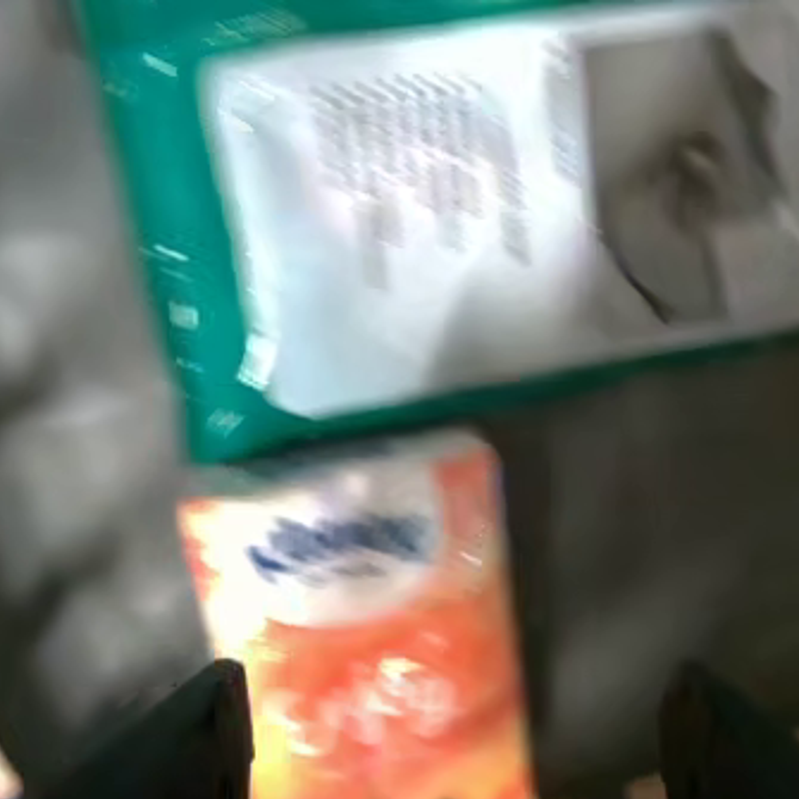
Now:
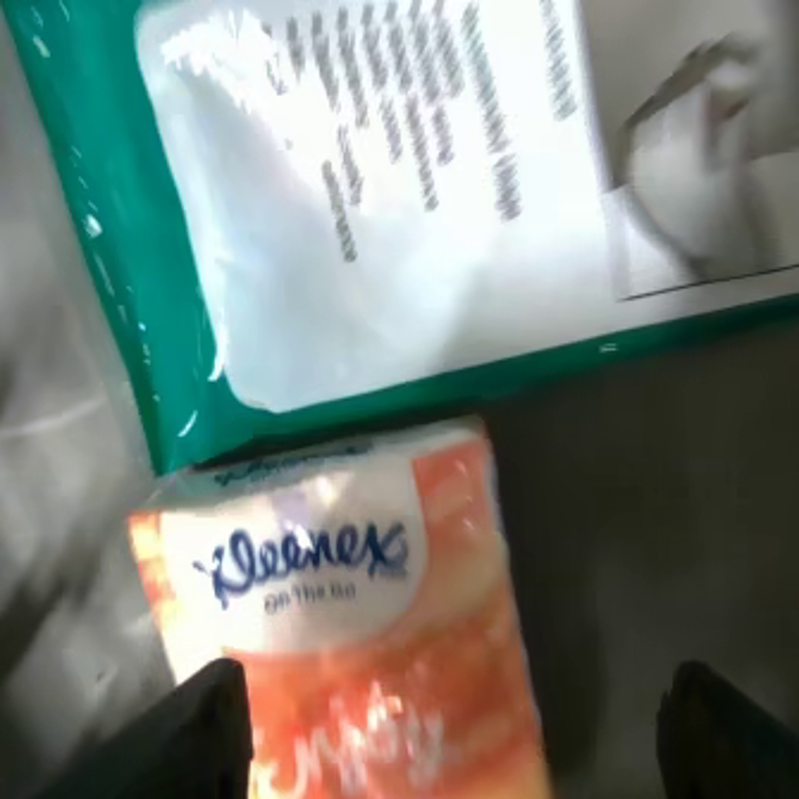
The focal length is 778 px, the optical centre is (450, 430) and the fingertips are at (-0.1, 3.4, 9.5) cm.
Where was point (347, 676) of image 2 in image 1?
[371, 644]
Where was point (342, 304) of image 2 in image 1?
[367, 324]
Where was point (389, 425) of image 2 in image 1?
[398, 431]
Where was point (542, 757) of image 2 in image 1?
[526, 716]
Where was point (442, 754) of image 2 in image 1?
[446, 713]
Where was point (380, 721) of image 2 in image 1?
[395, 684]
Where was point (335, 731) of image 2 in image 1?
[357, 692]
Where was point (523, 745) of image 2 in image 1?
[512, 706]
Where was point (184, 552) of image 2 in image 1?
[234, 536]
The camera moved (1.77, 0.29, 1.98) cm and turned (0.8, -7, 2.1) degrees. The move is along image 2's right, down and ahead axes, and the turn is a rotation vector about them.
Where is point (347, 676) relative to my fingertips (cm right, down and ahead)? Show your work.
In image 1: (371, 644)
Lens distortion: small
Corrected for the turn = (371, 644) rotated by (-0.8, 7, -2.1) degrees = (474, 656)
Parallax in x = 474 - 347 = 127 px
Pixels from centre = 474 - 450 = 24 px
Depth = (focal length * move right - pixels from centre * move ahead) / parallax = (778 * 1.77 - 24 * 1.98) / 127 = (1377.06 - 47.52) / 127 = 1329.54 / 127 = 10.5 cm
Right of the camera = (x - centre x) * depth / focal length = (347 - 450) * 10.5 / 778 = -1.4 cm
Down from the camera = (y - centre y) * depth / focal length = (676 - 430) * 10.5 / 778 = 3.3 cm
Offset = (right, down, depth) - fingertips = (-1.4, 3.3, 10.5) - (-0.1, 3.4, 9.5) = (-1.3, -0.1, 1.0) cm
Between the fingers? maybe
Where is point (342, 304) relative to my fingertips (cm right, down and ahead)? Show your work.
In image 1: (367, 324)
Lens distortion: small
Corrected for the turn = (367, 324) rotated by (-0.8, 7, -2.1) degrees = (459, 337)
Parallax in x = 459 - 342 = 117 px
Pixels from centre = 459 - 450 = 9 px
Depth = (focal length * move right - pixels from centre * move ahead) / parallax = (778 * 1.77 - 9 * 1.98) / 117 = (1377.06 - 17.82) / 117 = 1359.24 / 117 = 11.6 cm
Right of the camera = (x - centre x) * depth / focal length = (342 - 450) * 11.6 / 778 = -1.6 cm
Down from the camera = (y - centre y) * depth / focal length = (304 - 430) * 11.6 / 778 = -1.9 cm
Offset = (right, down, depth) - fingertips = (-1.6, -1.9, 11.6) - (-0.1, 3.4, 9.5) = (-1.5, -5.3, 2.1) cm
Between the fingers? no
